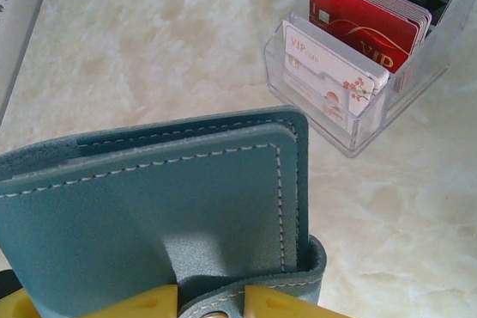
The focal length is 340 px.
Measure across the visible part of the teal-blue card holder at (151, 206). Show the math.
Physical size ≈ 7.3 cm
Opposite edges: (17, 275), (309, 235)
Size in the image = √((309 - 17)² + (275 - 235)²) = 295 px
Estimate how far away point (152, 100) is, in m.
0.40
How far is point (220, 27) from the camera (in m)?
0.37
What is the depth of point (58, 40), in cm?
55.9
